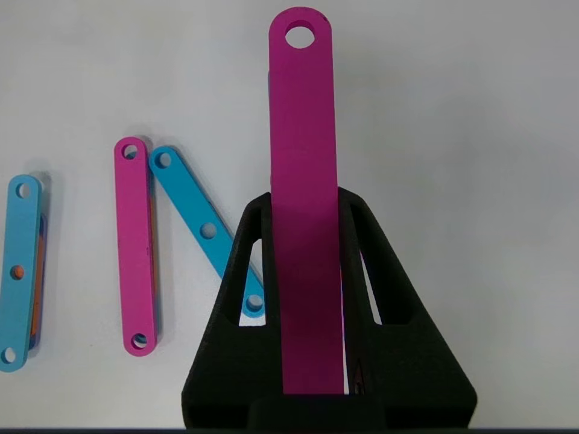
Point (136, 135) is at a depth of 0.243 m.
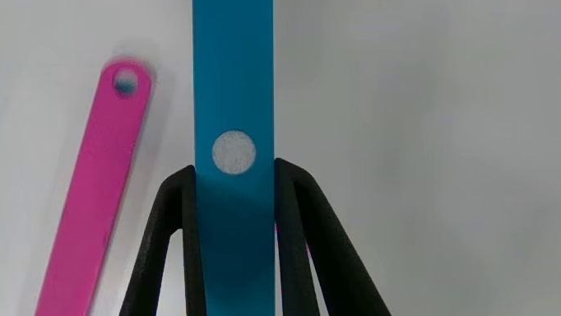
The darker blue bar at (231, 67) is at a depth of 0.125 m.
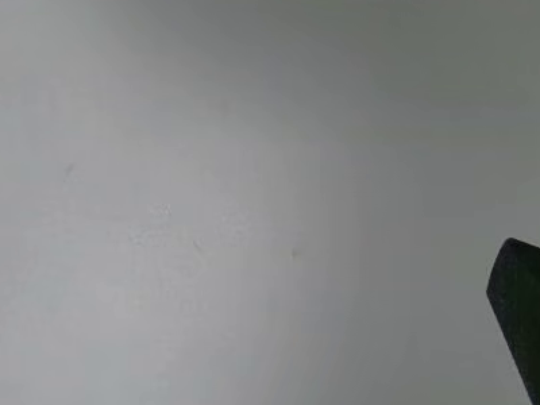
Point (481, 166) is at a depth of 0.262 m.
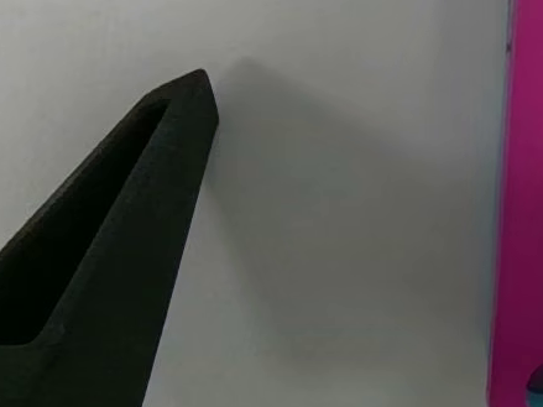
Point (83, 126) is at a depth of 0.137 m.
